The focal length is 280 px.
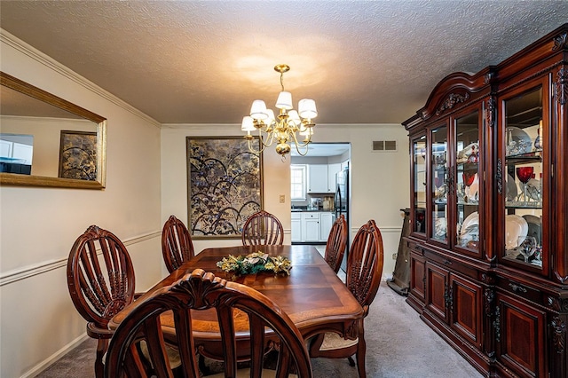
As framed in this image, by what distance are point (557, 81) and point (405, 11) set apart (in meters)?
0.92

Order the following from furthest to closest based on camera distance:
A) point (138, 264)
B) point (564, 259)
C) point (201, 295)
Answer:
1. point (138, 264)
2. point (564, 259)
3. point (201, 295)

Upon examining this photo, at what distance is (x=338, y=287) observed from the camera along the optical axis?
5.46 feet

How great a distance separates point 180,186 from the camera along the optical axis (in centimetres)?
427

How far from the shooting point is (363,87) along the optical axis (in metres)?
2.76

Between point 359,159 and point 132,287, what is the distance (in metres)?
3.46

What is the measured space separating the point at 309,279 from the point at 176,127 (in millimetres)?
3364

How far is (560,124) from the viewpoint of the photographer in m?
1.54

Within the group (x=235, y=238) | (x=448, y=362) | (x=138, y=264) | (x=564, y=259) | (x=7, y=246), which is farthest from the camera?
(x=235, y=238)

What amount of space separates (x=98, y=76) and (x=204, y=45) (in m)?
1.18

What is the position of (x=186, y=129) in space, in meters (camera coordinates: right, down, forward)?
(-1.46, -0.89, 4.27)

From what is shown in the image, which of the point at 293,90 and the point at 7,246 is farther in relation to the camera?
the point at 293,90

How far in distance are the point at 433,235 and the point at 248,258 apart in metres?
1.90

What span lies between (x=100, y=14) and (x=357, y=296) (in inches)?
89.9

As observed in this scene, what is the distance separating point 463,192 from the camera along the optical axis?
2.39 meters

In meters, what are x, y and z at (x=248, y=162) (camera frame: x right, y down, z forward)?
(-0.54, -0.39, 4.27)

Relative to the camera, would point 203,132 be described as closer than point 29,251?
No

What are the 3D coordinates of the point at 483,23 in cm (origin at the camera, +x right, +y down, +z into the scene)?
(122, -101, 174)

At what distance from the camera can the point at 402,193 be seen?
4.35 meters

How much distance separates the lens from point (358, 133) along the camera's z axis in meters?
4.34

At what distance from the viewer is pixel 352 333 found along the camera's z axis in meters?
1.35

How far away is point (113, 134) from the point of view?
300 cm
